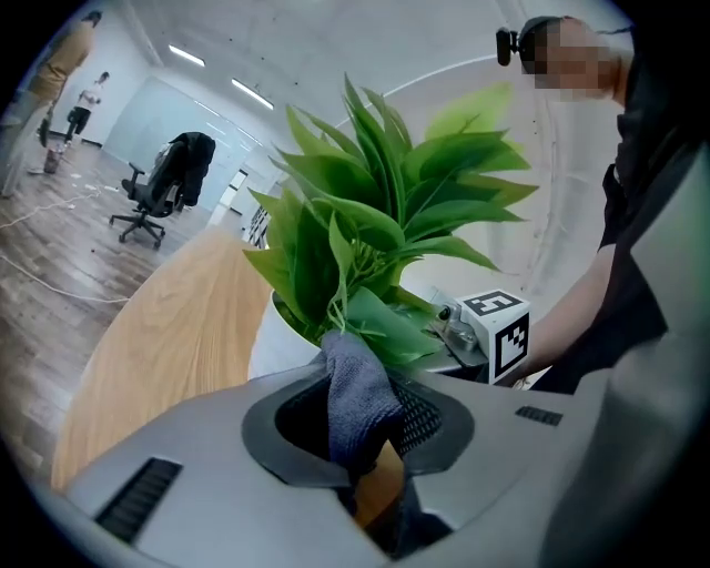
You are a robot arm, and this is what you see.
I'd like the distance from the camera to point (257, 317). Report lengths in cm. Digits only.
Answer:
28.4
